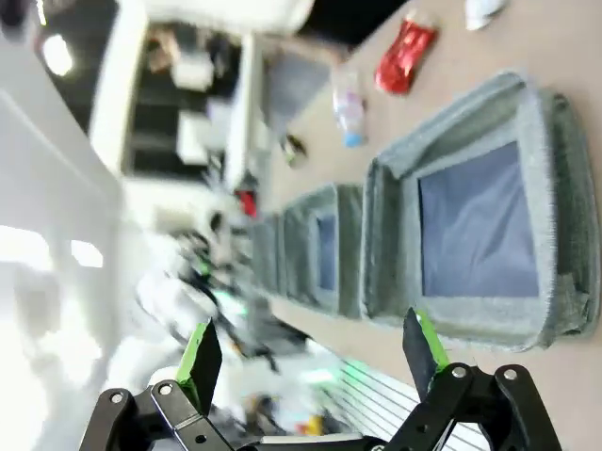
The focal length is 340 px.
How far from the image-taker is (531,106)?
0.699 ft

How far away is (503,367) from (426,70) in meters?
0.462

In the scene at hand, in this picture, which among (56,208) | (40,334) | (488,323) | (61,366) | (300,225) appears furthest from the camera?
(56,208)

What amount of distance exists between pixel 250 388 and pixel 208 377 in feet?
2.953

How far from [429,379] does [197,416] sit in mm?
73

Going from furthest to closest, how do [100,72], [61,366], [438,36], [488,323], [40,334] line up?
1. [100,72]
2. [61,366]
3. [40,334]
4. [438,36]
5. [488,323]

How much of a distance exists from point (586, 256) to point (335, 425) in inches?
36.77

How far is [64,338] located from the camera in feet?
8.937

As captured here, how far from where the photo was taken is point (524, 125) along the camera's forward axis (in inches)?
9.08

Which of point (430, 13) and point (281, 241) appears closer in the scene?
point (430, 13)

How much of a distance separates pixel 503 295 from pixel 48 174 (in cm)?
357.0

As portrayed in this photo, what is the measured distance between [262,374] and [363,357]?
0.478 meters

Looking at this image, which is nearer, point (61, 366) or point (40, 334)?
point (40, 334)

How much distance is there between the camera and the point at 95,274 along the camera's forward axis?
3.957 meters

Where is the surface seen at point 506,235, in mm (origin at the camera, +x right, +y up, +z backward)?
(209, -9, -309)

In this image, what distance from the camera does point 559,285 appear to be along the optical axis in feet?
0.641

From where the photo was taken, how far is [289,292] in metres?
0.778

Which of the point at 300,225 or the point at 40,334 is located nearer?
the point at 300,225

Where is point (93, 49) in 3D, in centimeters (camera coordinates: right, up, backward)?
(-257.2, 221.6, -335.8)

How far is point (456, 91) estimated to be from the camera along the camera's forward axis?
0.389 m

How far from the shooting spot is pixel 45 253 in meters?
2.559

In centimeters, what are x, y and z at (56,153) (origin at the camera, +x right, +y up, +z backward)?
(-245.3, 74.7, -281.7)

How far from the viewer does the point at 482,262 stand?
1.107 feet
